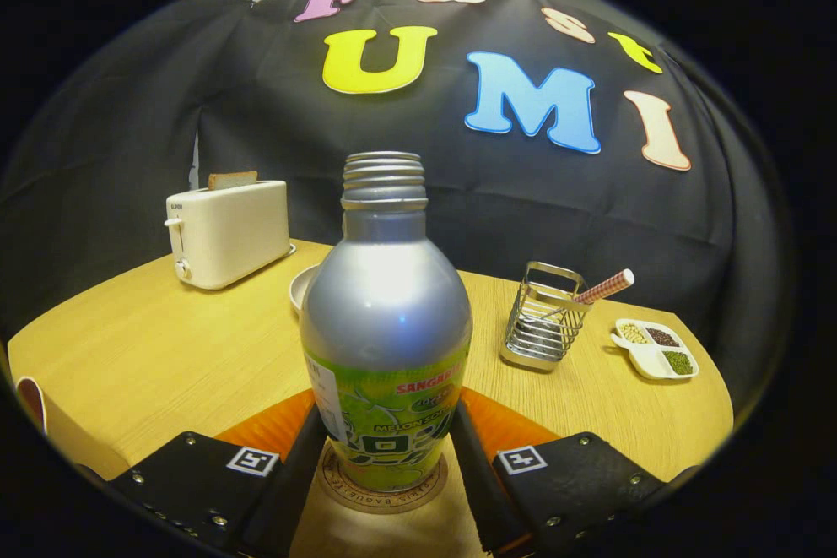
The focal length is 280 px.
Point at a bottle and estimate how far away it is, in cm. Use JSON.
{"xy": [385, 320], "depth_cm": 7.5}
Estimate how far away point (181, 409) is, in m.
0.159
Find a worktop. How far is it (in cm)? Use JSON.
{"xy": [166, 354], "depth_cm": 21.7}
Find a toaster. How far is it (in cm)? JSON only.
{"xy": [229, 231], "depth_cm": 35.9}
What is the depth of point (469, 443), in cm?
8.7
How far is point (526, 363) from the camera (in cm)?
24.1
